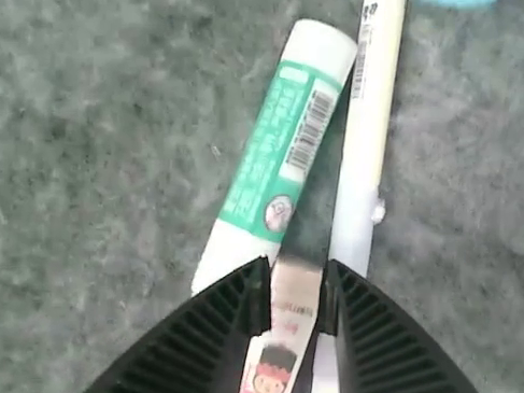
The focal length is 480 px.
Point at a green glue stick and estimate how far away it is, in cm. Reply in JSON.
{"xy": [281, 150], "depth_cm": 13.4}
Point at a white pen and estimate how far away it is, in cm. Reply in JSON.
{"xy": [372, 112], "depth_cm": 14.0}
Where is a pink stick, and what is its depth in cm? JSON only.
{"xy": [268, 370], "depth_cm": 13.8}
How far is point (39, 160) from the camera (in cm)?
14.8
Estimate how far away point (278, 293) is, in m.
0.14
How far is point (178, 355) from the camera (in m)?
0.09
